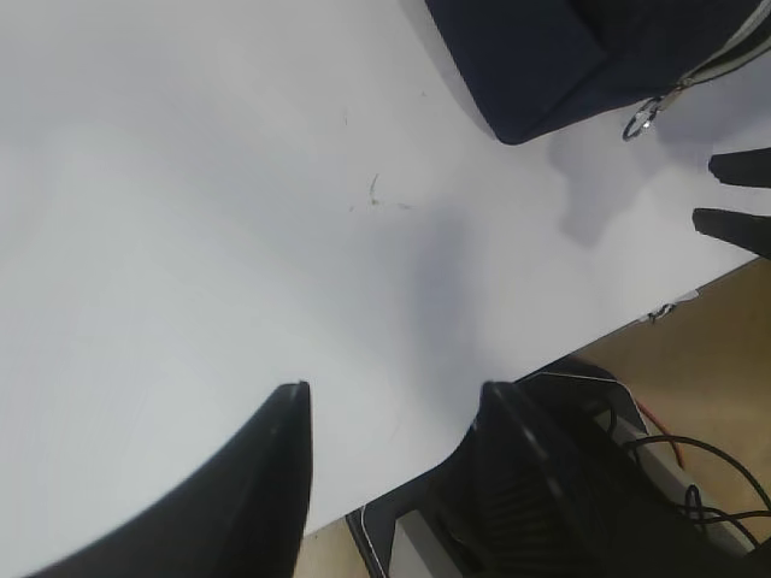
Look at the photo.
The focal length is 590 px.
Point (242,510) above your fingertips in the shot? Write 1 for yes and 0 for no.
0.
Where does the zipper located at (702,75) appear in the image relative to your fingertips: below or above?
Above.
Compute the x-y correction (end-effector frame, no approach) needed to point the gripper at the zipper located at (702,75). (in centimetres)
Right by 15.1 centimetres, up by 5.6 centimetres.
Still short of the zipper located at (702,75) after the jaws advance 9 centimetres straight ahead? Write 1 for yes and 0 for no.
1
